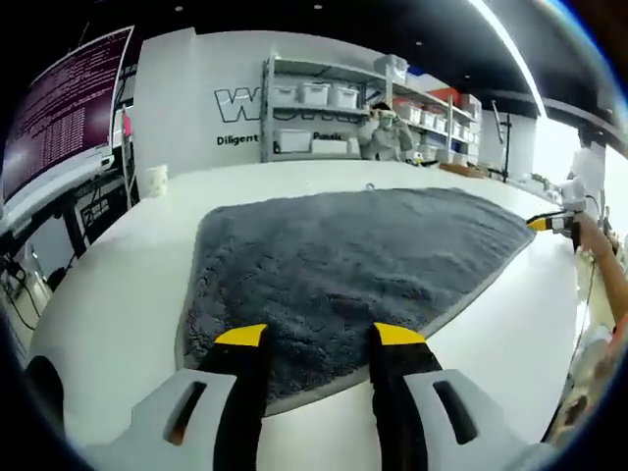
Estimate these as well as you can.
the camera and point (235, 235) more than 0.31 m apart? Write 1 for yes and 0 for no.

0

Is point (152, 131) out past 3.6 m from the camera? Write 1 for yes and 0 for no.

0

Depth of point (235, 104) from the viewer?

About 2.069 m

